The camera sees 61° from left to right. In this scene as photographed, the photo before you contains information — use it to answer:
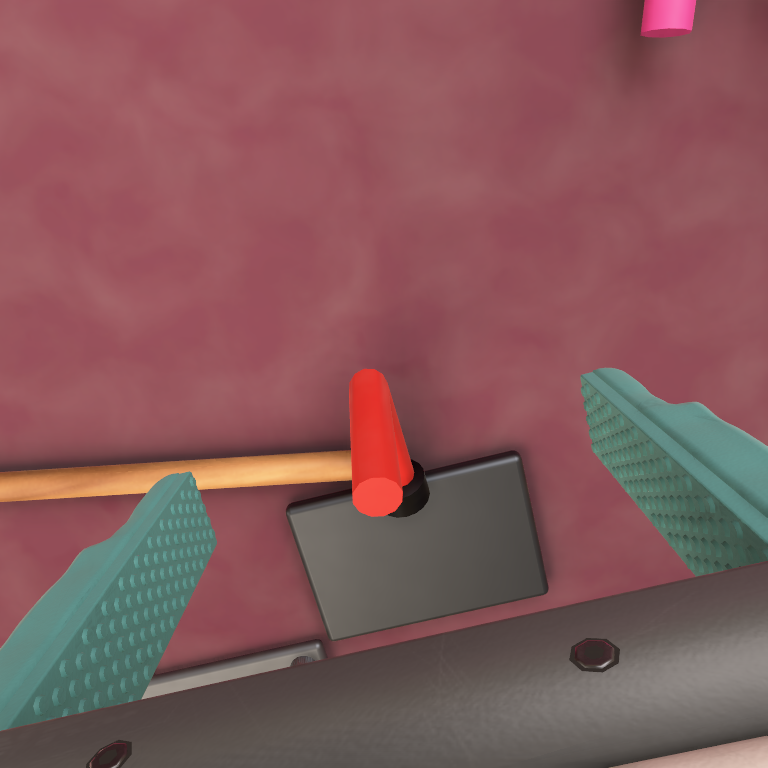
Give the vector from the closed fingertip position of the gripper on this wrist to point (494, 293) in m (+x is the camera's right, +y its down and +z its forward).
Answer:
(0.053, -0.067, 0.139)

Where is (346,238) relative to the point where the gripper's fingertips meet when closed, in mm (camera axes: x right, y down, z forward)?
(-20, -92, 130)

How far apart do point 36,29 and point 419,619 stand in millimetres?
347

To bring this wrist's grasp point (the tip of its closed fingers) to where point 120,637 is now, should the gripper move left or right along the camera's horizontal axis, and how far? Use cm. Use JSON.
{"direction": "left", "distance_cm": 5.4}

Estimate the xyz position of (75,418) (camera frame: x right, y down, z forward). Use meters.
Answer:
(-0.162, 0.018, 0.342)

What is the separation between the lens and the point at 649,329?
33.0cm

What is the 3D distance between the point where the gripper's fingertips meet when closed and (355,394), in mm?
98

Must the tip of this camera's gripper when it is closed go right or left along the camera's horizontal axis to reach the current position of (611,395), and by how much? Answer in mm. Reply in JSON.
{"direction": "right", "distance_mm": 52}

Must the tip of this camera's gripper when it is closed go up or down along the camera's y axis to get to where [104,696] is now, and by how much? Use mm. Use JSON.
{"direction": "down", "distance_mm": 35}

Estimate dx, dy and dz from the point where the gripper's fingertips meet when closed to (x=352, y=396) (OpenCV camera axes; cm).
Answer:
(-1.6, -1.7, 9.7)

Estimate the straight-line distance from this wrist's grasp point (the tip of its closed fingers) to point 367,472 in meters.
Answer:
0.045

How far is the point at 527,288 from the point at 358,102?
0.118 metres

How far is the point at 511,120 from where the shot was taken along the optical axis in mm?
298

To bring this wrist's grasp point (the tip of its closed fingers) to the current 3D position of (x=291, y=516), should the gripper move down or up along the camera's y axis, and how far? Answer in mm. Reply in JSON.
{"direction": "down", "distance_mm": 49}

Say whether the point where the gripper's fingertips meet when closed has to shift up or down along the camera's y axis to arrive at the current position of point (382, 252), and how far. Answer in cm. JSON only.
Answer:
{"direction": "up", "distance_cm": 8.6}

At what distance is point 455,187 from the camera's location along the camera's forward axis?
1.009ft

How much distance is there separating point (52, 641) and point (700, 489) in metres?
0.115

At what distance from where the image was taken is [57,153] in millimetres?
301

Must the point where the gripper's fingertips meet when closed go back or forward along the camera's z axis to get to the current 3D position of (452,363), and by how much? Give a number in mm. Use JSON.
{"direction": "forward", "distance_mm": 150}

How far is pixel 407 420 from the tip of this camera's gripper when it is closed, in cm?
16.0
